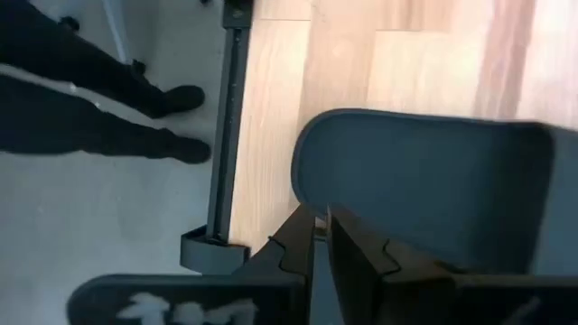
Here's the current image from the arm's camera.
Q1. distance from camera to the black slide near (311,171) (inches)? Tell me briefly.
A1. The black slide near (311,171) sits 7.0 in from the camera.

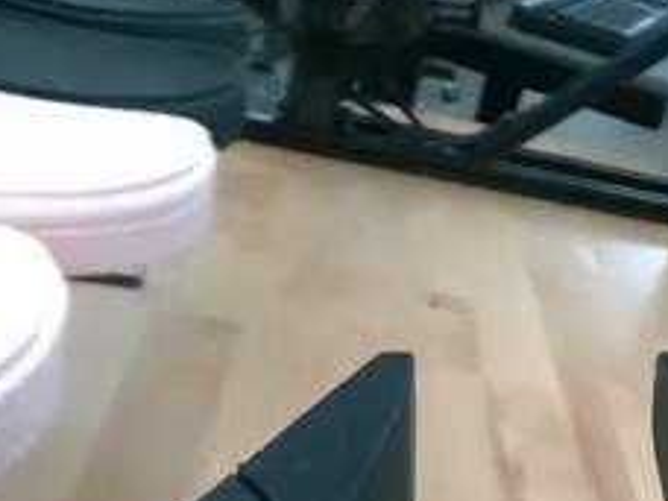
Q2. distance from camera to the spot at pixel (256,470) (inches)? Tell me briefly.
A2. The spot at pixel (256,470) sits 3.0 in from the camera.

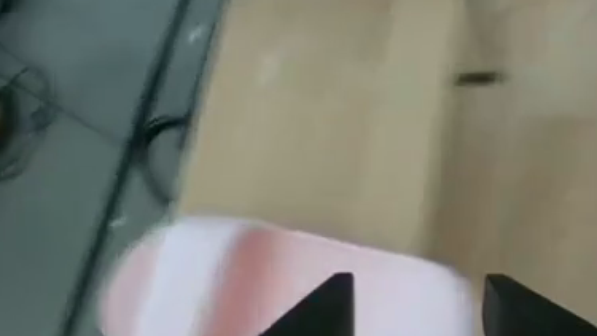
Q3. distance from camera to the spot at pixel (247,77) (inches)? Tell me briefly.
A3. The spot at pixel (247,77) sits 15.9 in from the camera.

